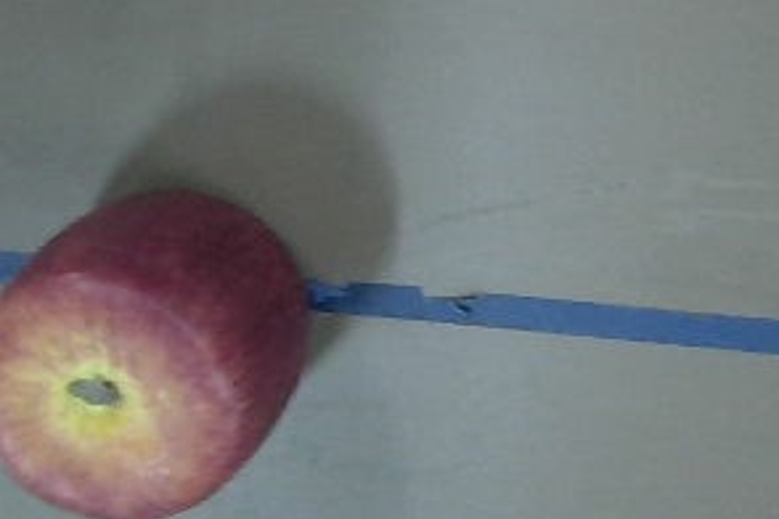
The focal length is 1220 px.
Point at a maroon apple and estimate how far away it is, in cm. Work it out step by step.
Position in the image: (139, 356)
Edge pixels: (17, 481), (268, 230)
Size in pixels = √((268 − 17)² + (481 − 230)²) = 355 px
Real size ≈ 8.2 cm
Depth = focal length × real size ÷ size in pixels = 1220 × 8.2 ÷ 355 = 28.2 cm
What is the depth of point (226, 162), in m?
0.321
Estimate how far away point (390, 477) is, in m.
0.341
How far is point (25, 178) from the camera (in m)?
0.331
